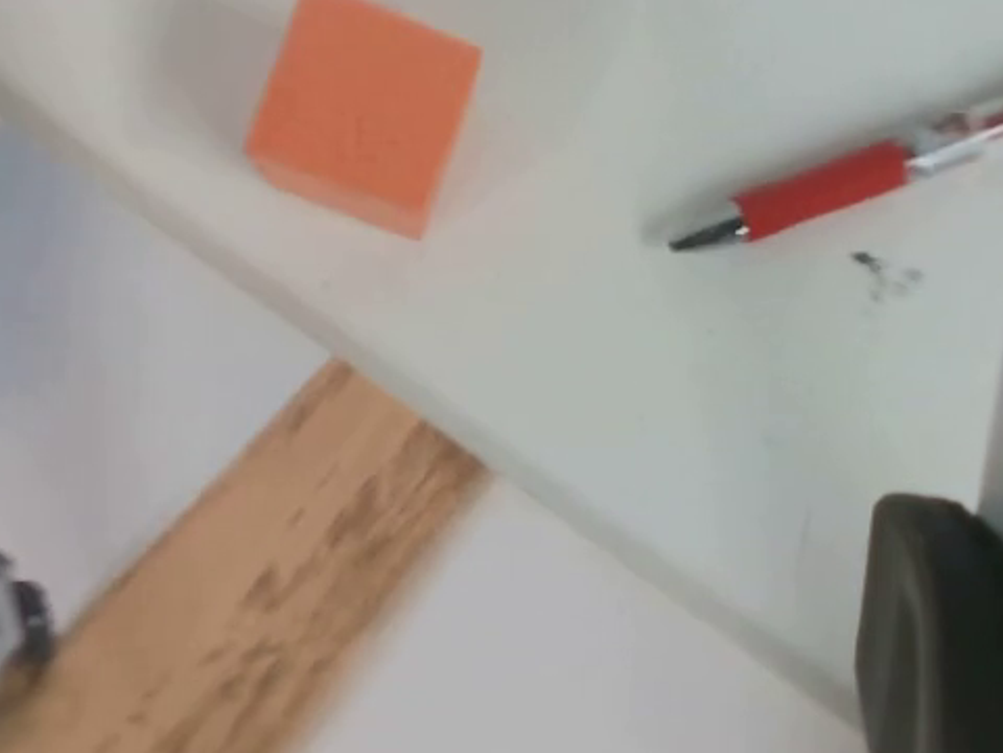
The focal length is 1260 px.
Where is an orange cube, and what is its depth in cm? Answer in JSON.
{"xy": [362, 103], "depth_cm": 24.4}
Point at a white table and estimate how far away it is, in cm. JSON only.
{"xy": [634, 1], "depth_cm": 27.9}
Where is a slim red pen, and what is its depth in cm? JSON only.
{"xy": [853, 187], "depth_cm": 28.6}
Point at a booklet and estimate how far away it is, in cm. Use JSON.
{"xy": [105, 360], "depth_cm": 25.8}
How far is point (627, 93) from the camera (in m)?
0.278
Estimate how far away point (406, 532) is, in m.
0.268
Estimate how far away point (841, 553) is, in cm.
28.0
